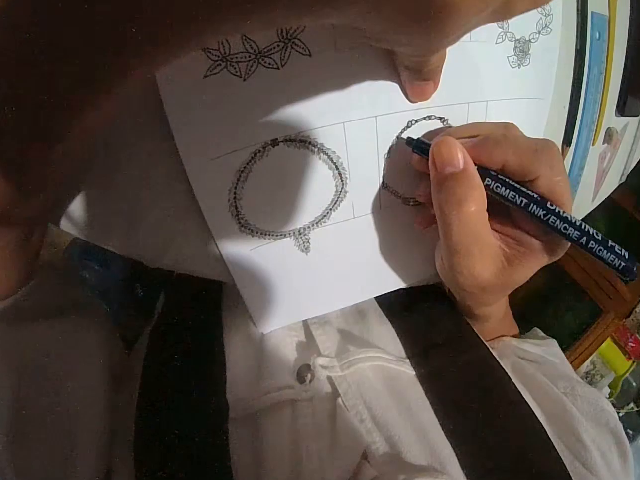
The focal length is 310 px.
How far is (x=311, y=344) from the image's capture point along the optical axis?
0.219 meters

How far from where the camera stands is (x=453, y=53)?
4.74 inches

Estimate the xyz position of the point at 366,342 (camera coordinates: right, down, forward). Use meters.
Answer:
(0.033, 0.075, 0.214)

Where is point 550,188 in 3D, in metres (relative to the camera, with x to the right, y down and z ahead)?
(0.094, -0.019, 0.099)

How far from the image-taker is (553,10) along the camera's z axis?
4.02 inches

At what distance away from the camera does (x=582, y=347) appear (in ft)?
1.762

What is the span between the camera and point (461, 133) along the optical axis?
0.409ft

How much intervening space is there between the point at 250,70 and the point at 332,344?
0.173m

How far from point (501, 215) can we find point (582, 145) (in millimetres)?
181

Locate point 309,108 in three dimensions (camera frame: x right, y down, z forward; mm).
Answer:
(-5, -56, 122)

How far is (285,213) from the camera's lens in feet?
0.507

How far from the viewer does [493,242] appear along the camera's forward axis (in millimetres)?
126

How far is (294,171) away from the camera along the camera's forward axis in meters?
0.141

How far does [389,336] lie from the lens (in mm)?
215

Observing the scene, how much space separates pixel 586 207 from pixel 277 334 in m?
0.374

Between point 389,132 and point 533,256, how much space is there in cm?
9.4
